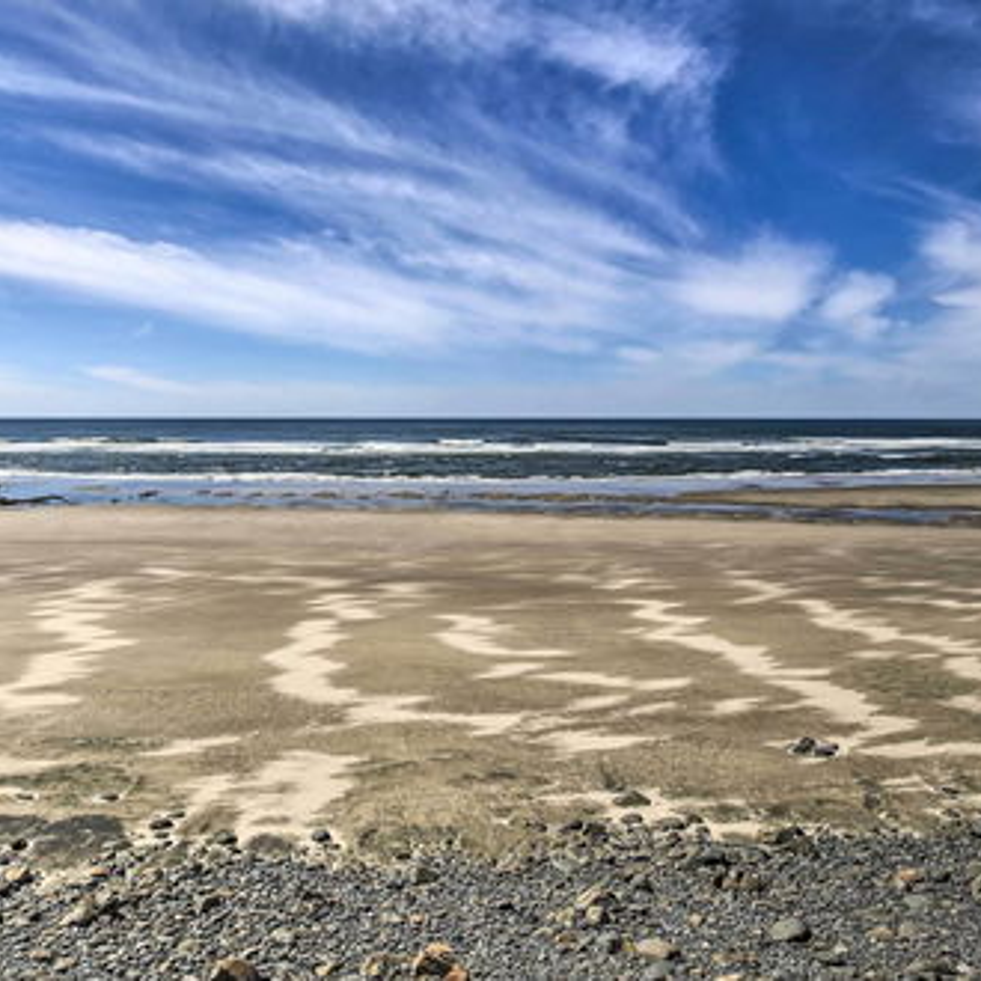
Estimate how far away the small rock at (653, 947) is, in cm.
428.9
